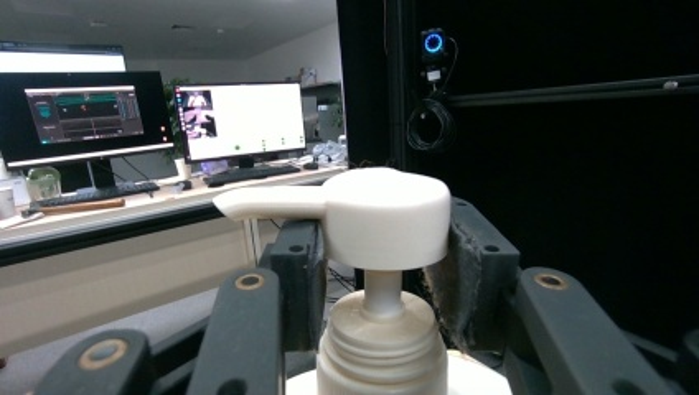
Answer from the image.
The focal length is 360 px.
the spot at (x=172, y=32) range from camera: 5.28 metres
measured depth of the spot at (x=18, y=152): 1.41 metres
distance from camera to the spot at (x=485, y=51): 1.02 metres
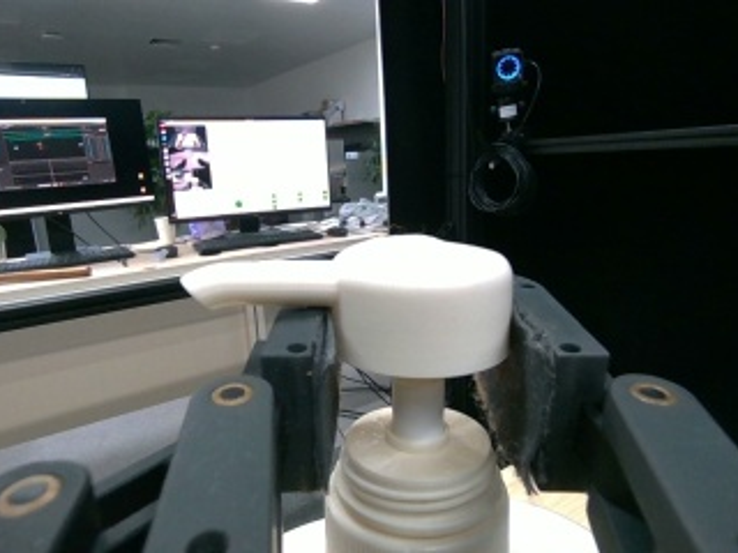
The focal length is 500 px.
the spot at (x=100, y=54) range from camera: 5.45 metres
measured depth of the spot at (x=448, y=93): 1.24 metres
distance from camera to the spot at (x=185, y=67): 5.88 metres
